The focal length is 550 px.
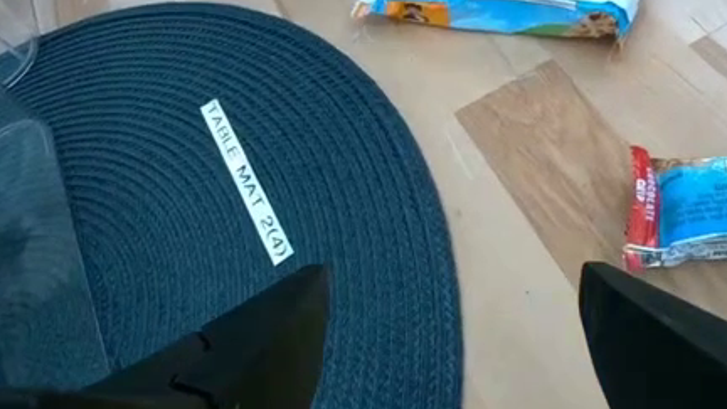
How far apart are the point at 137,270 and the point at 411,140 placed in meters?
0.125

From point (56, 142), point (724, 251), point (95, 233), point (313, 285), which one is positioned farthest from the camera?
point (56, 142)

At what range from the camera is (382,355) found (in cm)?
18.3

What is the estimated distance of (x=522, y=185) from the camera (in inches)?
7.66

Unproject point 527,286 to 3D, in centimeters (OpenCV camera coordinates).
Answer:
(5.5, 2.7, 17.8)

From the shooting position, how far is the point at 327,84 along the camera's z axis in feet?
0.806

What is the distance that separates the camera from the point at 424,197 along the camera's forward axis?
204 mm

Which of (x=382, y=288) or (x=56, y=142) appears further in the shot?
(x=56, y=142)

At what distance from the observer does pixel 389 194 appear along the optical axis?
20.9 cm

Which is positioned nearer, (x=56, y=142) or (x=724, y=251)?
(x=724, y=251)

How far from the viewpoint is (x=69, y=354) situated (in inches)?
8.84

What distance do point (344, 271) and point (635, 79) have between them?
0.433ft

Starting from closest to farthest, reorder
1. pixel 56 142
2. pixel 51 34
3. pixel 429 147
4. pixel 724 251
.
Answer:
pixel 724 251
pixel 429 147
pixel 56 142
pixel 51 34

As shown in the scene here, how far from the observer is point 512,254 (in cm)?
18.4

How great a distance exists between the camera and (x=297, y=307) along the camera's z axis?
87 mm

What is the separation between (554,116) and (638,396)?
0.461 ft

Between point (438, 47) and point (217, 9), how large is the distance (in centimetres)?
13.0

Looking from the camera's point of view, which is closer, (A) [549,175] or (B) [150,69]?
(A) [549,175]

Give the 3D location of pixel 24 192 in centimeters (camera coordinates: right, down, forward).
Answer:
(-16.3, -0.6, 27.6)

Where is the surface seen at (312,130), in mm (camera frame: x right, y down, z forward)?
(-21, -32, 236)

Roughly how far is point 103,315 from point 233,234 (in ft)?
0.200

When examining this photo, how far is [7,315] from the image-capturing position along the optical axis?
0.244 meters

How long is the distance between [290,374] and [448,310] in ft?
0.349
